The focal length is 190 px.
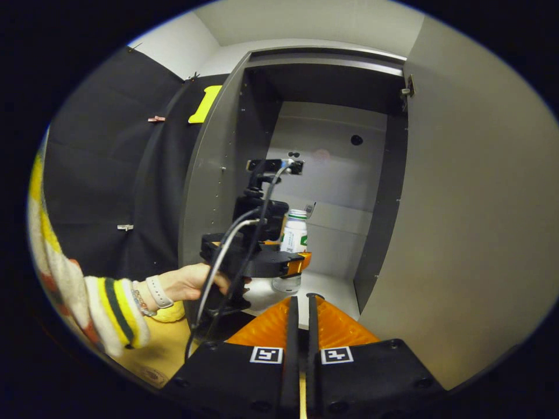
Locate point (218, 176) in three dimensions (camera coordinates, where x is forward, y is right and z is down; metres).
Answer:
(0.369, -0.130, -0.077)

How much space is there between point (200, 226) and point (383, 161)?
49.1 centimetres

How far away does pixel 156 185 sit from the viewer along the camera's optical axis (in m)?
0.790

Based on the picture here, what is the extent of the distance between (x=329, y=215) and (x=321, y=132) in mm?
291

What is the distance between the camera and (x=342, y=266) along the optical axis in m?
0.466

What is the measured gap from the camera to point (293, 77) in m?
0.362

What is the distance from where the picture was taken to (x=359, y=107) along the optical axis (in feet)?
1.583

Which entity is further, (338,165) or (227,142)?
(338,165)

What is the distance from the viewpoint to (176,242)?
2.477 feet

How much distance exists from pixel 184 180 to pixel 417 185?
84.4 cm

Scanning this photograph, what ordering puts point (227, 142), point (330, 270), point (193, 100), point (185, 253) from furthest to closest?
point (193, 100)
point (330, 270)
point (227, 142)
point (185, 253)

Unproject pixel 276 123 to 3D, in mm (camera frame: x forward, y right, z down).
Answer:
(565, -19, -327)

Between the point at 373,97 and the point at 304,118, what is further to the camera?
the point at 304,118

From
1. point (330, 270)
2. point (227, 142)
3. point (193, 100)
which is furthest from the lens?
point (193, 100)

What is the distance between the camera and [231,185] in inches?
16.69

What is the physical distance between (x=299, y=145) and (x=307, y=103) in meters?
0.198

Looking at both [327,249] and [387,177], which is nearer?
[387,177]

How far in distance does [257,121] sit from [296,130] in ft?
0.484

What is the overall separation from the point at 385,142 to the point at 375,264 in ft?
1.263

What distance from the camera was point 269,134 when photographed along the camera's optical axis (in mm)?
545

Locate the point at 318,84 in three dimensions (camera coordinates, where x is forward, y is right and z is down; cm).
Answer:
(38.1, 8.9, -37.8)

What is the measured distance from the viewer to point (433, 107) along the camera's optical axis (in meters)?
0.136

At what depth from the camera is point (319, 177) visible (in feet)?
1.656
